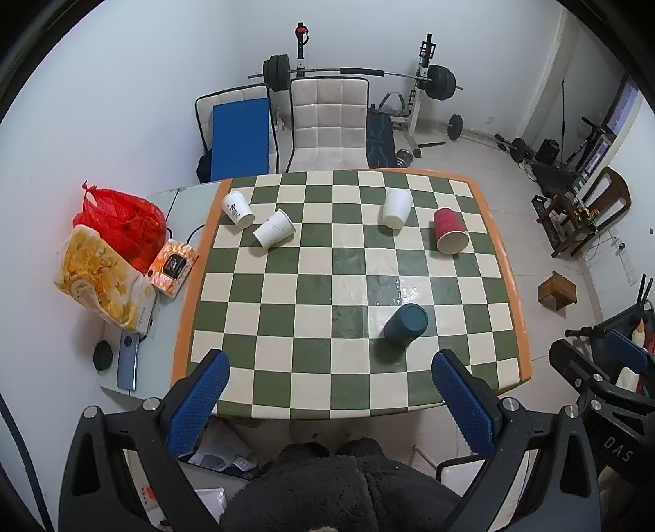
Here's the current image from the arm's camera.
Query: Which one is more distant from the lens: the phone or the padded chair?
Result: the padded chair
